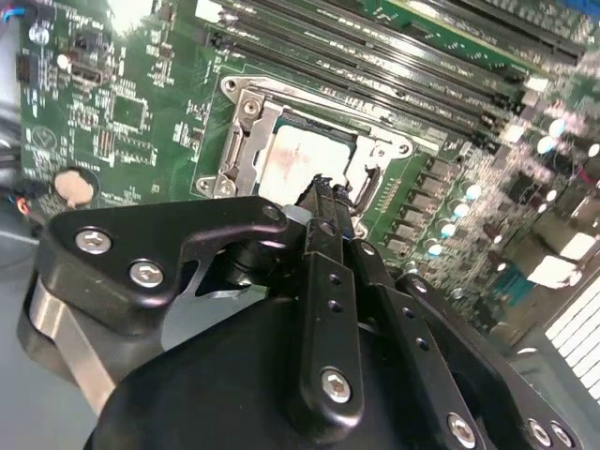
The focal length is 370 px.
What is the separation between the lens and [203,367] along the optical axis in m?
0.06

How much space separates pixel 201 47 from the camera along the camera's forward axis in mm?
171

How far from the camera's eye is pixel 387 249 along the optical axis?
9.05 inches

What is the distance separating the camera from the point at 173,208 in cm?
9.0

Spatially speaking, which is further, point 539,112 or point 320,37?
point 539,112

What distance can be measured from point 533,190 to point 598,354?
0.09 m

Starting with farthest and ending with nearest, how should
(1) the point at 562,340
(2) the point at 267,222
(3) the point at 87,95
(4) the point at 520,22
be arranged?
(1) the point at 562,340, (3) the point at 87,95, (4) the point at 520,22, (2) the point at 267,222

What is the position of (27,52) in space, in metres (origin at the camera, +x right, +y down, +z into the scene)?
(-0.125, -0.079, 0.170)

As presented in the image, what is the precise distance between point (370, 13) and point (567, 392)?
8.26 inches

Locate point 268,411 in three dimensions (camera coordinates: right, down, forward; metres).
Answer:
(-0.005, 0.031, 0.060)

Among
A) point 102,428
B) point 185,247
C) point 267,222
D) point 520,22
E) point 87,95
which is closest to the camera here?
point 102,428

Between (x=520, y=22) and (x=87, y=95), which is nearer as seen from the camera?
(x=520, y=22)

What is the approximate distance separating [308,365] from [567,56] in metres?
0.19

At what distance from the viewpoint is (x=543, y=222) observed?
214 millimetres

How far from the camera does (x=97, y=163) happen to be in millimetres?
199

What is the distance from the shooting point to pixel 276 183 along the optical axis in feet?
0.65

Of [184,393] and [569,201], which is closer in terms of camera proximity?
[184,393]

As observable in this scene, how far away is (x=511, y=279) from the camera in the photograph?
9.29 inches

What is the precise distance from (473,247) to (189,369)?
0.21m

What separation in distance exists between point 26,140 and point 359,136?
0.17m

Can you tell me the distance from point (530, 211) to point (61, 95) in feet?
0.86

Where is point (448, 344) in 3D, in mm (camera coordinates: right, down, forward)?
(41, 33, 101)

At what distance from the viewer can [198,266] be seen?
93 mm
